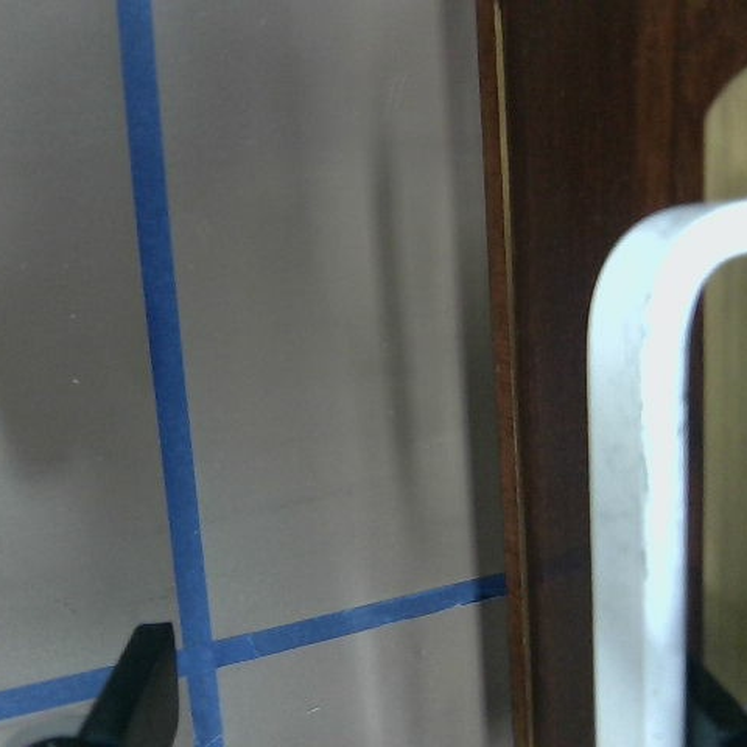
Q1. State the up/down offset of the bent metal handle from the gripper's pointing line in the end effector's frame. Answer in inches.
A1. 3.1 inches up

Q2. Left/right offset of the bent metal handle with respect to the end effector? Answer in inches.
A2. 1.8 inches right

